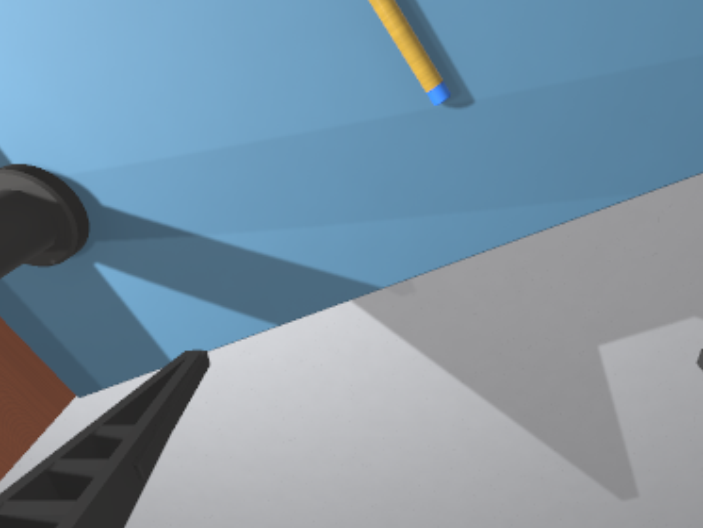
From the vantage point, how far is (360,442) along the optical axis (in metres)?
1.469

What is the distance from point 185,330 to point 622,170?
438 millimetres

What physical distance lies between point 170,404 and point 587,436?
61.70 inches

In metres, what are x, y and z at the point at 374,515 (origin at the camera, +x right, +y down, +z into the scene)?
(0.084, 0.887, 1.625)

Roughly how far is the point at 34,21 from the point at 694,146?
0.519 meters

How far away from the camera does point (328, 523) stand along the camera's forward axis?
1665 mm

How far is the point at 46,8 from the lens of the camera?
375mm

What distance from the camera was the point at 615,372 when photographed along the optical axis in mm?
1252

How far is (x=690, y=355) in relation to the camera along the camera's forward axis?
1.201 meters

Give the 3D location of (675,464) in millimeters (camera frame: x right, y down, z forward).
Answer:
(1032, 640, 1383)

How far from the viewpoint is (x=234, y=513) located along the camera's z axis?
168.6cm

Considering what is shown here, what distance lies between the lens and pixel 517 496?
151.6cm

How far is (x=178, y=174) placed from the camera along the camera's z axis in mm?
422

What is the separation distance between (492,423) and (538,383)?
0.195m
